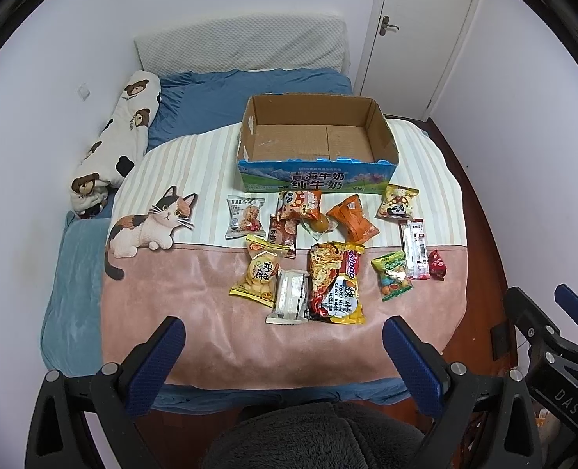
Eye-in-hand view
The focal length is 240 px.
Where in the image can you see the empty cardboard box? Write 'null' for anything that's not in the picture. x=317, y=172
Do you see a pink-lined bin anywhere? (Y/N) N
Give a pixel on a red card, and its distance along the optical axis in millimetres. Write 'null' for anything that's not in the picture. null
Point to an orange bag, then give the depth in millimetres. Write 'null' for anything that's not in the picture. x=352, y=218, 432 mm
Locate a green candy bag and estimate the distance from the camera (millimetres). Write 'null' for anything that's not in the picture. x=392, y=270, 417 mm
